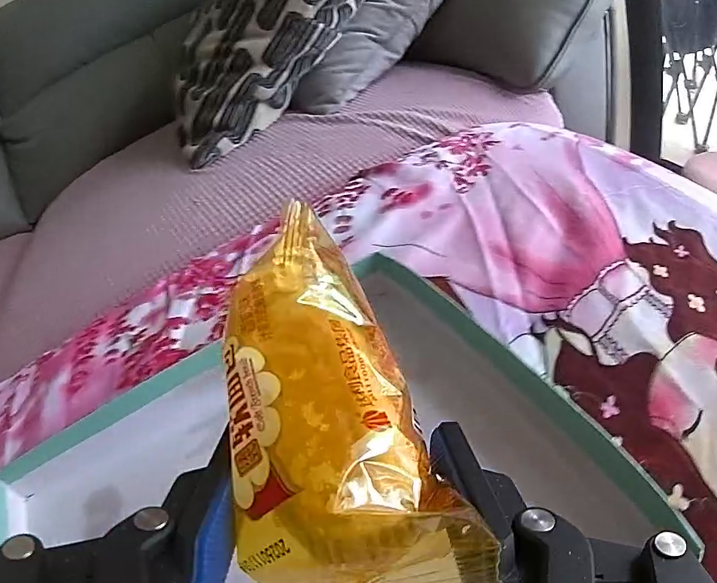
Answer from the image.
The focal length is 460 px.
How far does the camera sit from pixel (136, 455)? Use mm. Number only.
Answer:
238
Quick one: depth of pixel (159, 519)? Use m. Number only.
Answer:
0.072
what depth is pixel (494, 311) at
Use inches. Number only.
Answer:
10.1
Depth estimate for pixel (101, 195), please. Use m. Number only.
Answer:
0.585
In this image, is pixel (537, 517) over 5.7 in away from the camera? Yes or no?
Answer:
No
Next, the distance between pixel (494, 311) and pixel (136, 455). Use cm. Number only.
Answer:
22.6
